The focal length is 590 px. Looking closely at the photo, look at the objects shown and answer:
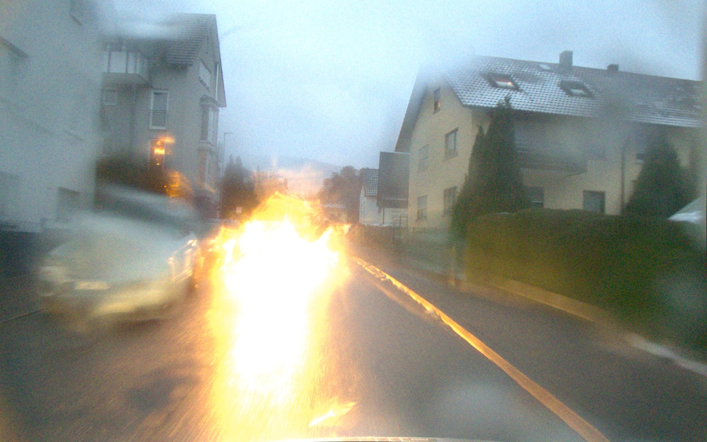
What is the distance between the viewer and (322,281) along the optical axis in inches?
601

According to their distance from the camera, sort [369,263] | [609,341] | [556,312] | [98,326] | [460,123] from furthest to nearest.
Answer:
[460,123], [369,263], [556,312], [98,326], [609,341]

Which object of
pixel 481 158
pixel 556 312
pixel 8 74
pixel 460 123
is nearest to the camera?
pixel 556 312

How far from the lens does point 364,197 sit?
2727 inches

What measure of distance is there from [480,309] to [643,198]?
1168cm

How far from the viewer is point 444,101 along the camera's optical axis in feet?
105

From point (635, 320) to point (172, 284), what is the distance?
283 inches

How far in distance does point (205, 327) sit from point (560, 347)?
4826mm

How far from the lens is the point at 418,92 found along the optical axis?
35.0 meters

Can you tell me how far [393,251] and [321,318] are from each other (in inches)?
813

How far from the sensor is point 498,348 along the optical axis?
7.07 meters

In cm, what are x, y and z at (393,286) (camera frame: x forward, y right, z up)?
(1429, 81, -159)

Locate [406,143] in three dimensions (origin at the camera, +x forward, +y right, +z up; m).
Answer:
(37.88, 3.00, 4.52)

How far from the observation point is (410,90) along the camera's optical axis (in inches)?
1373

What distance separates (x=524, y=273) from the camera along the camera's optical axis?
12.8 meters

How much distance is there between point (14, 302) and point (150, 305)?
246 cm

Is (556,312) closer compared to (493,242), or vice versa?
(556,312)

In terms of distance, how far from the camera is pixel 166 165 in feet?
114

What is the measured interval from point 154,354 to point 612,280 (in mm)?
6496

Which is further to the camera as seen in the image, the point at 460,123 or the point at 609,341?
the point at 460,123

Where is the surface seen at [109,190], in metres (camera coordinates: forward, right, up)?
(18.95, -7.94, 0.81)

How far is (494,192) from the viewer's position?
2155cm

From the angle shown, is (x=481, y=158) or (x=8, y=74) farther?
(x=481, y=158)
